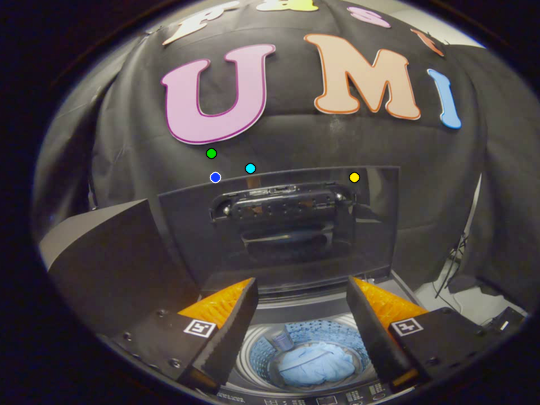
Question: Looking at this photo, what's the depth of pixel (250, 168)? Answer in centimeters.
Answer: 41.0

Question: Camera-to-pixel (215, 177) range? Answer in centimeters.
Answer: 41.9

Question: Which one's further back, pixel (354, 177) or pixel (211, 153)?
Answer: pixel (211, 153)

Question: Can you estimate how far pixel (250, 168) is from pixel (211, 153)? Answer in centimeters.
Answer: 10.1

